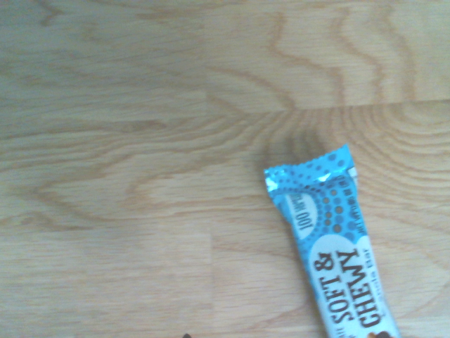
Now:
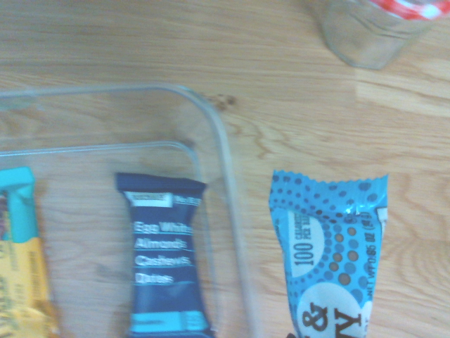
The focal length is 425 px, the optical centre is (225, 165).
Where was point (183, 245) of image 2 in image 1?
out of view
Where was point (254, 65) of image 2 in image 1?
out of view
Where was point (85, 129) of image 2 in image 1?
out of view
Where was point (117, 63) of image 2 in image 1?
out of view
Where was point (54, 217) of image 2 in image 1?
out of view
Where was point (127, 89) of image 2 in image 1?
out of view
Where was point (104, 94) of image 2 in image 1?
out of view
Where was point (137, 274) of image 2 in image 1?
out of view
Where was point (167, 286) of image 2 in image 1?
out of view
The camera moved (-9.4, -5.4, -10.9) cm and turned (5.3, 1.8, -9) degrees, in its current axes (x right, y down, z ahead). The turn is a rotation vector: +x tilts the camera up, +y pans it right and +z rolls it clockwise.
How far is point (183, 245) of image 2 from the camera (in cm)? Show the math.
In image 1: out of view, so can't triangulate
Estimated depth: about 31.6 cm
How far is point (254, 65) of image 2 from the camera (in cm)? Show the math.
In image 1: out of view, so can't triangulate
Estimated depth: about 37.7 cm
